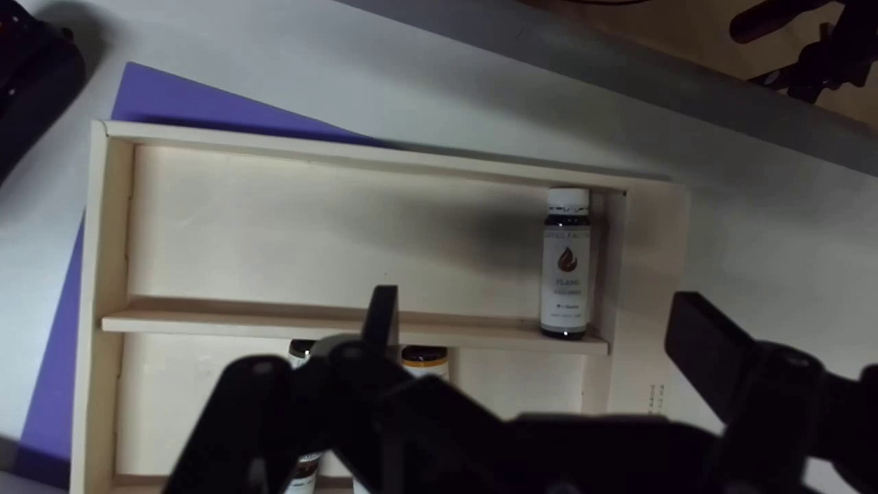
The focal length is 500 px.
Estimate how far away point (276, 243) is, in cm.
25.4
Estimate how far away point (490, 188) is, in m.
0.271
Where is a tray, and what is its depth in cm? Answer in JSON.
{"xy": [90, 287], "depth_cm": 21.9}
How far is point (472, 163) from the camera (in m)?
0.254
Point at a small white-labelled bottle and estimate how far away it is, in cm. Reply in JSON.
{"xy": [566, 275], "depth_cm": 26.8}
